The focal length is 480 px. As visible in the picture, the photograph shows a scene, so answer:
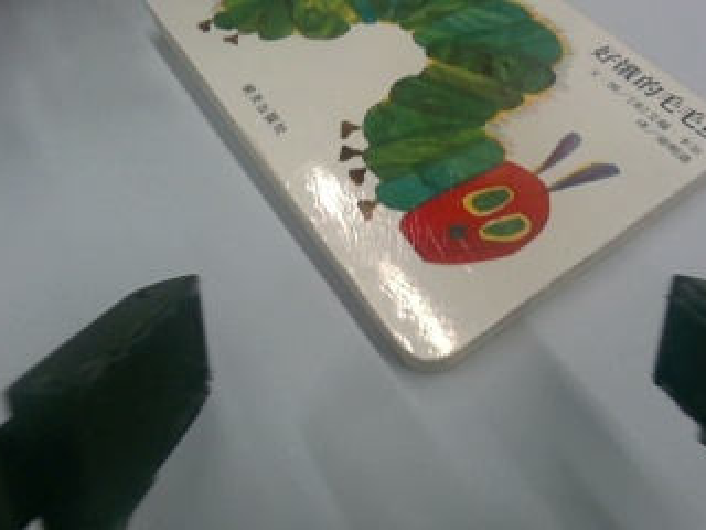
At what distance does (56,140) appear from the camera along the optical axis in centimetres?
17.9

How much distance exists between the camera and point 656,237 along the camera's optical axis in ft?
0.445

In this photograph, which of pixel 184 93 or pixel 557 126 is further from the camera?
pixel 184 93

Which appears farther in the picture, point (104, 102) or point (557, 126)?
point (104, 102)

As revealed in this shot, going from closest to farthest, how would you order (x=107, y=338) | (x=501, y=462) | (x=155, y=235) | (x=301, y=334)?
(x=107, y=338)
(x=501, y=462)
(x=301, y=334)
(x=155, y=235)

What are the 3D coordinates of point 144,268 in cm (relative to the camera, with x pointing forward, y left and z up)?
(14.7, 6.2, -0.1)

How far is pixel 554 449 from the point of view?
11.1 centimetres

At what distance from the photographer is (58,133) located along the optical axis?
0.592 ft

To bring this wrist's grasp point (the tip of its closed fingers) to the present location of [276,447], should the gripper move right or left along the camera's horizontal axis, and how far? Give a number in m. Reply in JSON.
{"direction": "left", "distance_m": 0.035}

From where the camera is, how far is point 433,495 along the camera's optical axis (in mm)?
109

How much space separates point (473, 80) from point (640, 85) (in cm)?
5.5

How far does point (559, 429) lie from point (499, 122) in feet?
0.301

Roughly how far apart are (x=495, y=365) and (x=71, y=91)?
18.5 cm

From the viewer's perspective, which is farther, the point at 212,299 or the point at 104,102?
the point at 104,102

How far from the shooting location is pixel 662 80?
15.2 cm

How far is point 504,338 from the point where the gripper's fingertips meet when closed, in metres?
0.030

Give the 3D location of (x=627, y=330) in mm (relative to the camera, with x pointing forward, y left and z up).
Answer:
(123, -73, -17)

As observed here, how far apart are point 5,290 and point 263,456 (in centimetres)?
9.5

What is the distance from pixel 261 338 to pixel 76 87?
0.444 ft

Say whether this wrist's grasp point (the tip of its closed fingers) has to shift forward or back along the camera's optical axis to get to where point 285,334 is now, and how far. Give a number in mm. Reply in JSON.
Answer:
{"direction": "forward", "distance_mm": 21}

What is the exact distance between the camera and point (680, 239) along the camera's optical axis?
134 mm

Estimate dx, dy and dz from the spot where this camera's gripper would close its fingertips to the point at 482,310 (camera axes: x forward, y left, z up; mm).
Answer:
(9, -16, -5)

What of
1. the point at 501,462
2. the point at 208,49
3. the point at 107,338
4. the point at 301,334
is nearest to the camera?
the point at 107,338

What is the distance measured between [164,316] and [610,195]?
0.121 m

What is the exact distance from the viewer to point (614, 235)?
128 millimetres

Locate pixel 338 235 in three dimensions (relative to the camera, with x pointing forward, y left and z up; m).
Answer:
(0.133, 0.004, 0.008)

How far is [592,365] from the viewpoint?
11.9cm
